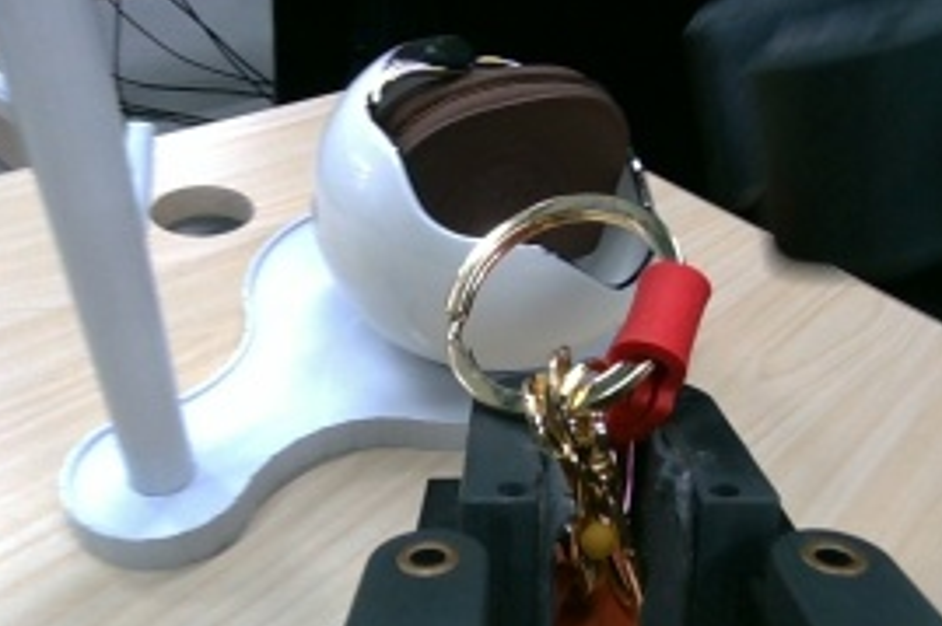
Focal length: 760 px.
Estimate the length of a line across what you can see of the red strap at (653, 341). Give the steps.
Real size ~ 2.5 cm
Opposite edges: (624, 442), (676, 264)
Apparent size = sqrt((676 - 624)**2 + (442 - 264)**2) = 185 px
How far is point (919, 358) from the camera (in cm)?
38.6
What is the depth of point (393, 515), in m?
0.265
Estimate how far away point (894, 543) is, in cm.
29.2
